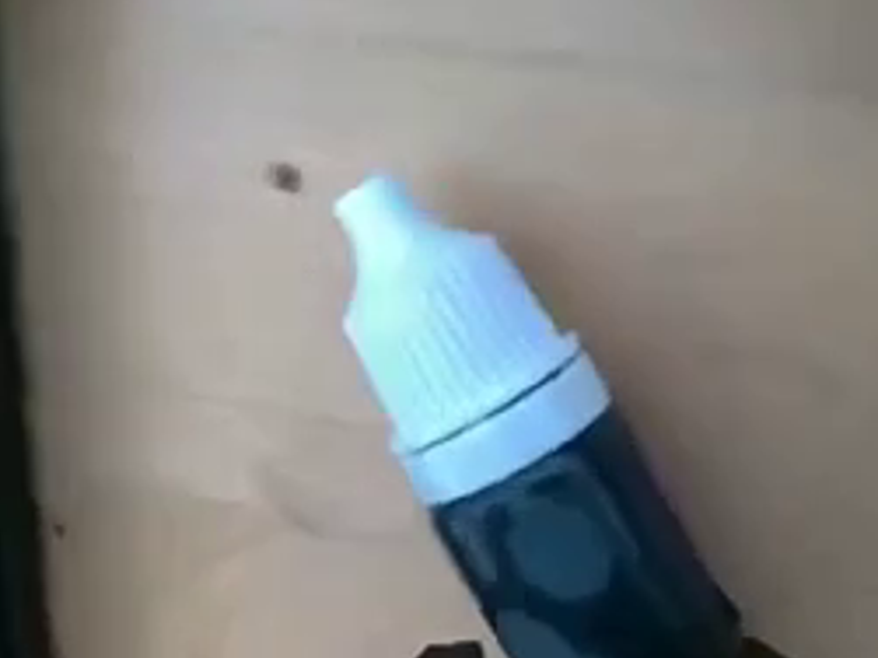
To line the white cap at (x=456, y=337) up horizontally with the bottle at (x=603, y=607) in the image, which way should it not slide, left or right? Answer: left
If this photo were printed on thin paper and held up to a light, would the white cap at (x=456, y=337) look to the right or left of the bottle at (x=603, y=607) when seen from the back? Answer: right
If the image is read out row by row starting from the top, is the white cap at (x=456, y=337) reached before the bottle at (x=603, y=607)? Answer: yes
In top-left-origin pixel coordinates, would checking whether the y of the bottle at (x=603, y=607) is below the y of the white cap at (x=456, y=337) numerically return true? Answer: no
